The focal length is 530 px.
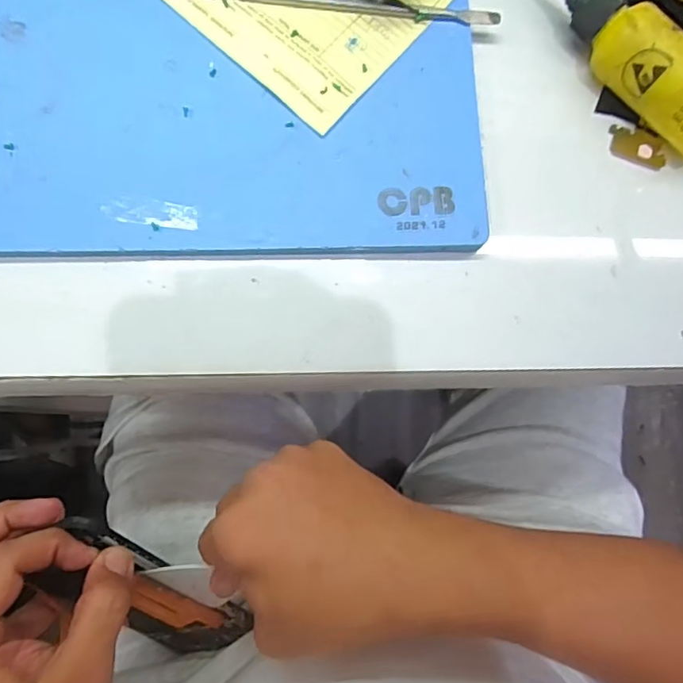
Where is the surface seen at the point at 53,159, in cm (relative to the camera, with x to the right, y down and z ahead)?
(-12.9, -8.1, 24.5)

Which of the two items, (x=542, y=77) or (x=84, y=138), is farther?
(x=542, y=77)

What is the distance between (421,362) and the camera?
256 mm

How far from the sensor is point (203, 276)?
9.87 inches

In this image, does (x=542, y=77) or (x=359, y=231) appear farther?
(x=542, y=77)

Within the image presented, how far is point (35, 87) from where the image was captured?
25.0 cm

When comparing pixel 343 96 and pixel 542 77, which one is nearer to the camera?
pixel 343 96

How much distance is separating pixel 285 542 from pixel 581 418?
327 mm

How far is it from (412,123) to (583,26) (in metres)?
0.105

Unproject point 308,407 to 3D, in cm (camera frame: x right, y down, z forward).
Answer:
(-6.2, 12.7, 100.8)

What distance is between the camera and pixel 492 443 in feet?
1.532

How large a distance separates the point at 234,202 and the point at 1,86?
0.114 meters

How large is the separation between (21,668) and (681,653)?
0.293 metres

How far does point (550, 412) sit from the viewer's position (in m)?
0.466

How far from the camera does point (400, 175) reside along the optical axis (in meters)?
0.258

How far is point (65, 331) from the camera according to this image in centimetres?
24.1

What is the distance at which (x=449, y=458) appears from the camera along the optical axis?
0.481 m

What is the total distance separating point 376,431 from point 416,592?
0.818 m

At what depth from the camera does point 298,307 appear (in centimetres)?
25.2

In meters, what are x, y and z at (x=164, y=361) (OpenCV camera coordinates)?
(-0.080, 0.009, 0.242)

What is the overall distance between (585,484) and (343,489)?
10.61 inches
